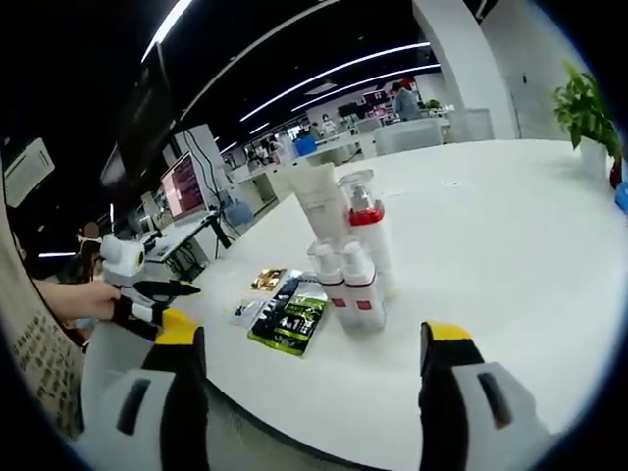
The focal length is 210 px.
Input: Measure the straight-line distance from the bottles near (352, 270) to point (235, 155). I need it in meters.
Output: approximately 5.657 m
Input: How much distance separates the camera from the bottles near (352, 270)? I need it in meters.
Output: approximately 0.188 m
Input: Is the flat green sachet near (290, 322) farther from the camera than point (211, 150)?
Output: no
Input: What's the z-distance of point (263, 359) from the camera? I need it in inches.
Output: approximately 9.4 in
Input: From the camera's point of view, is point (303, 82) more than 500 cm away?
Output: no
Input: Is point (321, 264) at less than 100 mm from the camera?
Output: no
